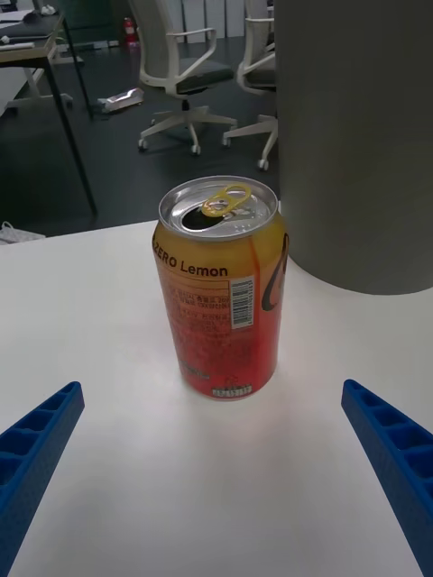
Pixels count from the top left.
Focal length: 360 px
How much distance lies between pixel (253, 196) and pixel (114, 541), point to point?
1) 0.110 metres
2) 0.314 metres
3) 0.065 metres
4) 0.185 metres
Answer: 4) 0.185 metres
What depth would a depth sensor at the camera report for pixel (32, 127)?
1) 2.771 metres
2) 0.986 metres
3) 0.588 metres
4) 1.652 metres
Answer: 1) 2.771 metres
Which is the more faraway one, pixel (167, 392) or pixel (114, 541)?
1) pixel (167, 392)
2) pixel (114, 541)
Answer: 1) pixel (167, 392)
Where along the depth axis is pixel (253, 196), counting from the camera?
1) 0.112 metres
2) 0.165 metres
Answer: 2) 0.165 metres
